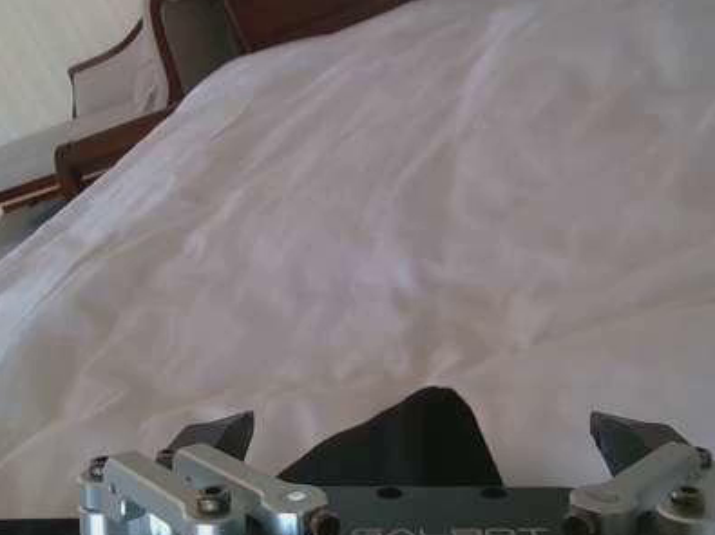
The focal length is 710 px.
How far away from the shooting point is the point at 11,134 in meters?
4.25

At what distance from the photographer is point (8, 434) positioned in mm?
511

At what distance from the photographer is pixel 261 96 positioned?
1.14 meters

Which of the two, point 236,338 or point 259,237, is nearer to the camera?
point 236,338

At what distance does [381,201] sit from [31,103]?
4.07 metres

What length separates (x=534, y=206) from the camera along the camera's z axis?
1.662ft

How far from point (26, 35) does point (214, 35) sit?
1.29 meters

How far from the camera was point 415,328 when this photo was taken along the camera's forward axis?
444 mm

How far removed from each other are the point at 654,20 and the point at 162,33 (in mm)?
2585

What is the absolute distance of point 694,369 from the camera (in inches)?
12.26

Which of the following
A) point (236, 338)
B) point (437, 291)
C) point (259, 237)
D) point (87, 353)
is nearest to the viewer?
point (437, 291)

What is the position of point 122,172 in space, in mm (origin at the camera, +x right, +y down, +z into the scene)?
(-365, -148, 1119)

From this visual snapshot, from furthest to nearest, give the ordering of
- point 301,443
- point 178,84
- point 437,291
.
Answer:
point 178,84
point 437,291
point 301,443

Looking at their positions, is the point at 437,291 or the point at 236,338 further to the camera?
the point at 236,338

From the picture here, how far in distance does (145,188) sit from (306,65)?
1.409 ft

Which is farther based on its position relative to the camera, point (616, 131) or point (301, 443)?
point (616, 131)

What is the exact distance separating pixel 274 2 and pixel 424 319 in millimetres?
2861

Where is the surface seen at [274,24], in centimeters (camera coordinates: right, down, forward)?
(-35.8, -105.7, 308.6)

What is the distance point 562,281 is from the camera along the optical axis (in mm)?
420

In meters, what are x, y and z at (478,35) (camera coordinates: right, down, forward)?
(0.170, -0.325, 0.981)

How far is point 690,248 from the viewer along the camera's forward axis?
1.280 ft

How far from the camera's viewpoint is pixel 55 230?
988 mm

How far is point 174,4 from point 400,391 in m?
2.92
